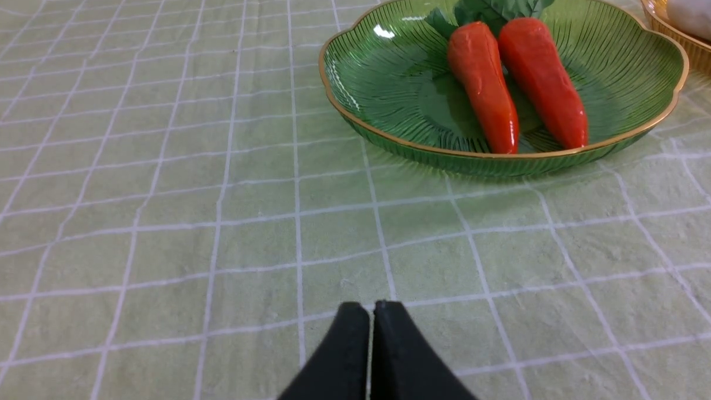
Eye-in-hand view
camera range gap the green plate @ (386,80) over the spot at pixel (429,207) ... 10.8 centimetres
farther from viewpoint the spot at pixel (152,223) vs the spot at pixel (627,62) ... the spot at pixel (627,62)
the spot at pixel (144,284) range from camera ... 29.2 centimetres
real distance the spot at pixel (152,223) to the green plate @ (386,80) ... 21.1 centimetres
